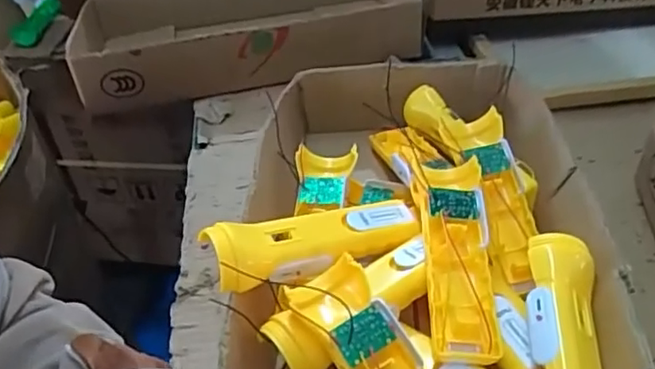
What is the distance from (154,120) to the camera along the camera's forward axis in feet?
3.471

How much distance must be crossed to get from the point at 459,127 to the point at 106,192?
82.5cm

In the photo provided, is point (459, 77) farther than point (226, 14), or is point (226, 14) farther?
point (226, 14)

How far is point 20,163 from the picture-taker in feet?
2.023

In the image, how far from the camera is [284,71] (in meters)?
0.712

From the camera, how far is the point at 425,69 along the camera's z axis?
1.959 ft

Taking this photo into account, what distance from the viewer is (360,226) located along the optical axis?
1.480 ft

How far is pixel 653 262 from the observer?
498mm

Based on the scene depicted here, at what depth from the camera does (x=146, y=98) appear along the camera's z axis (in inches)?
27.42

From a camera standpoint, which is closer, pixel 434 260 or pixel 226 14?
pixel 434 260

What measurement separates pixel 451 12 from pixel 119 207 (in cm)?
74.5

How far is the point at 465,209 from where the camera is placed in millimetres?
439

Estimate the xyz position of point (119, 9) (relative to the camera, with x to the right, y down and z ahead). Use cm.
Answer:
(-28.0, -23.5, 82.7)

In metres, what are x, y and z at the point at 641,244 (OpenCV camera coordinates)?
(0.262, 0.050, 0.512)

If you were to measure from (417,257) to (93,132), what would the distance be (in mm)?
836

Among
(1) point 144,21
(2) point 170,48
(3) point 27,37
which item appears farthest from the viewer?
(3) point 27,37

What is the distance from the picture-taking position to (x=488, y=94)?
0.602 meters

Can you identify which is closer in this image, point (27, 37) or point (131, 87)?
point (131, 87)

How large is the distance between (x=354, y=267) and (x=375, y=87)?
0.255 m

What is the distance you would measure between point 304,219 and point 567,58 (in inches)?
22.79

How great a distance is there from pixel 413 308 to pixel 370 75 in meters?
0.260

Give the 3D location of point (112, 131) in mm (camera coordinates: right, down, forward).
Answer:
(-382, -94, 1091)

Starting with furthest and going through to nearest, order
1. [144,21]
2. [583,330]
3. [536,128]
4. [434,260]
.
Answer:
[144,21]
[536,128]
[434,260]
[583,330]
